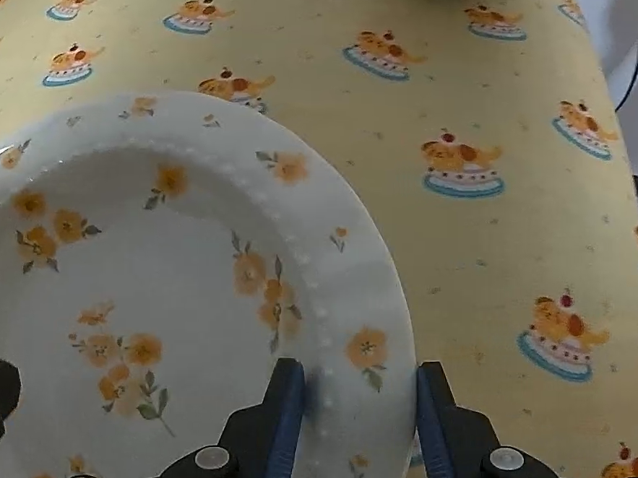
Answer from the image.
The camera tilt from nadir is 23°.
